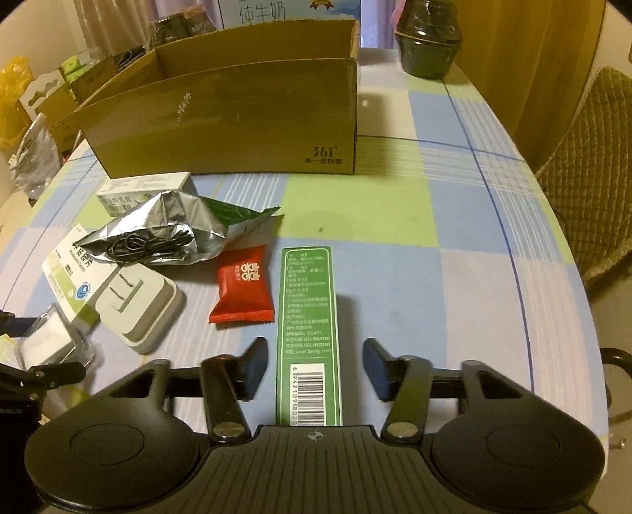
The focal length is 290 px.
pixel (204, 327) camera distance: 8 in
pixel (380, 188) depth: 11 in
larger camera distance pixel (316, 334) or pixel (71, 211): pixel (71, 211)
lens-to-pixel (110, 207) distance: 11 in
